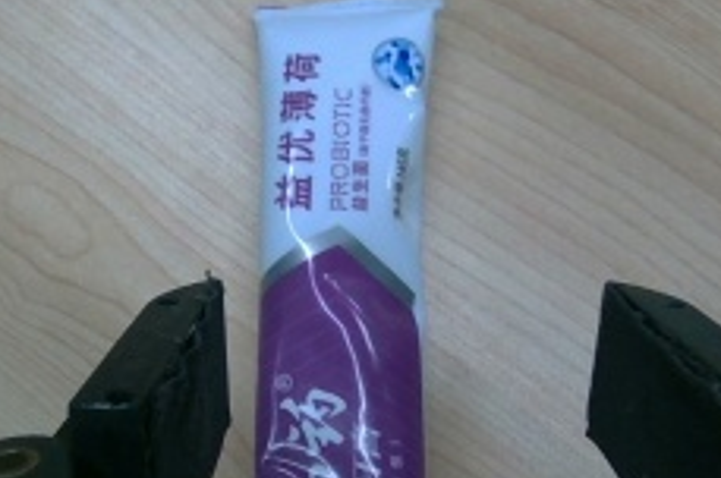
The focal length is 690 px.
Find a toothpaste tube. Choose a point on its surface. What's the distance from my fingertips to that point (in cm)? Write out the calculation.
Where the fingertips would meet: at (405, 325), depth ~ 11.2 cm
Toothpaste tube: at (344, 48), depth ~ 15.4 cm
Forward = object depth - fingertip depth = 15.4 - 11.2 = 4.2 cm
Right of the fingertips ~ -1.0 cm
Down from the fingertips ~ -6.0 cm
Distance = sqrt(forward**2 + right**2 + down**2) = sqrt(4.2**2 + (-1.0)**2 + (-6.0)**2) = 7.4 cm
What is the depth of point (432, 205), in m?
0.17
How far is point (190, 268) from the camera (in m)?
0.16
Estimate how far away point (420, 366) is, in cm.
14.8
